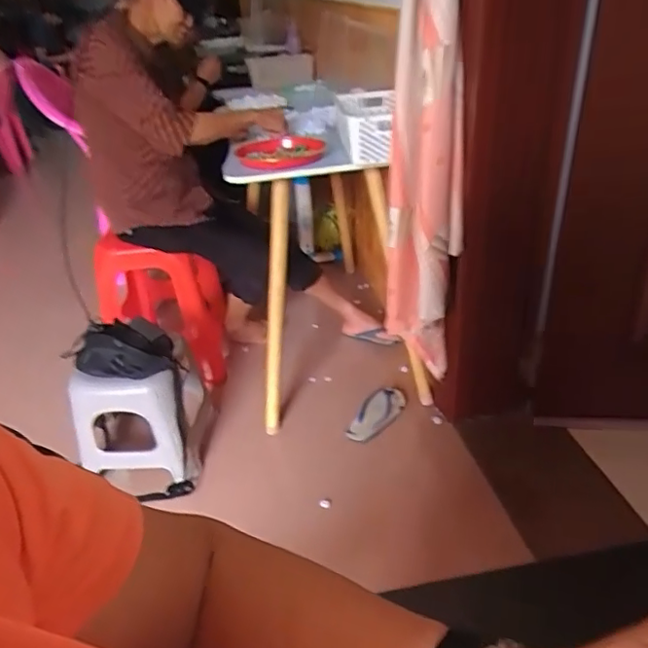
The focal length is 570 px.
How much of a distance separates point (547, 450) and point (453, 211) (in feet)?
2.591

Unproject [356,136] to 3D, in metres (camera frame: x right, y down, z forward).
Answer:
(0.072, -0.416, 1.261)

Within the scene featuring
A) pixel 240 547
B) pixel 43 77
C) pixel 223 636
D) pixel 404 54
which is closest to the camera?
pixel 223 636

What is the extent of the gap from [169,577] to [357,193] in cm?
200.1

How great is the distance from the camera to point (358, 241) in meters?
2.403

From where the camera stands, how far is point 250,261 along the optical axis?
1639 millimetres

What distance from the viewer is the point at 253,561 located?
34.0 centimetres

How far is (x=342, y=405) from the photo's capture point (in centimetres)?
193.7

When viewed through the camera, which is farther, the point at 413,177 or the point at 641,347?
the point at 641,347

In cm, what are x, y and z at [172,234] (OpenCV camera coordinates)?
(-40.7, -24.2, 152.4)

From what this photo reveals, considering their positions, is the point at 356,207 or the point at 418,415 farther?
the point at 356,207

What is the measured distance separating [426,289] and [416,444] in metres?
0.665

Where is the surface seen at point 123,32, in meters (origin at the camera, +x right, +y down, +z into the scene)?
(-0.474, -0.687, 1.336)

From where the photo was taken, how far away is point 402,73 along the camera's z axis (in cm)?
127.7

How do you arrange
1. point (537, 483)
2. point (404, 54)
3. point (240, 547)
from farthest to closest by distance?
point (537, 483) → point (404, 54) → point (240, 547)

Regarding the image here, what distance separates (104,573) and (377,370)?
1.647 meters

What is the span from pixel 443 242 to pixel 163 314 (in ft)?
3.910

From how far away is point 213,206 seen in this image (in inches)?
66.52

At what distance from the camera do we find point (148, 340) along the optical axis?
1380mm

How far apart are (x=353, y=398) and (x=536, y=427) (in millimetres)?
598

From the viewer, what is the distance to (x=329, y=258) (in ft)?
8.119

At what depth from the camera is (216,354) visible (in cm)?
180.1

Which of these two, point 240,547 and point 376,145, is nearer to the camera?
point 240,547
